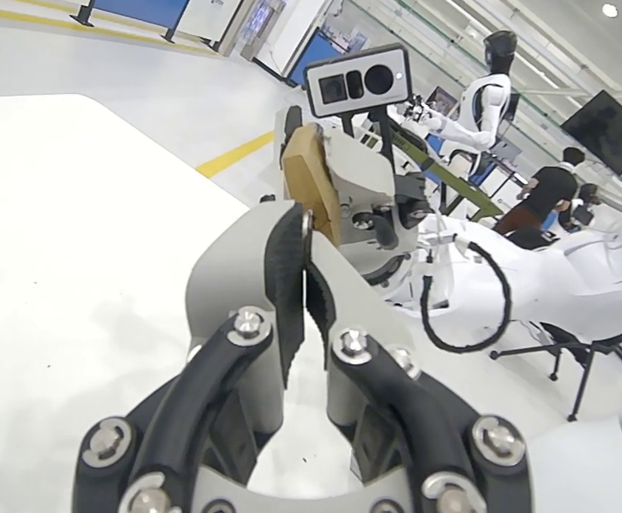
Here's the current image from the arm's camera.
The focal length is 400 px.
What's the extra depth of point column 253, row 19 beyond point column 145, row 330? Answer in metres. Number only. Answer: 5.71
How far does point column 248, row 385 lie from the point of view of this shot? Answer in metres. Number only. Answer: 0.10
Could you estimate how far point column 238, row 253 is from the camera? Answer in metres. Number only. Answer: 0.12
How much more distant than point column 607, row 320 is point column 531, row 98? Answer in metres. Number only. Answer: 6.00
how far point column 145, row 330 from point column 253, row 19
Answer in metres. Number only. Answer: 6.90
I want to know how far point column 21, row 26 is from the camera. Answer in metres. Number only. Answer: 2.45
Kindly provide the distance between point column 531, row 98 and point column 238, row 253. Answer in metres. Number only. Answer: 7.81
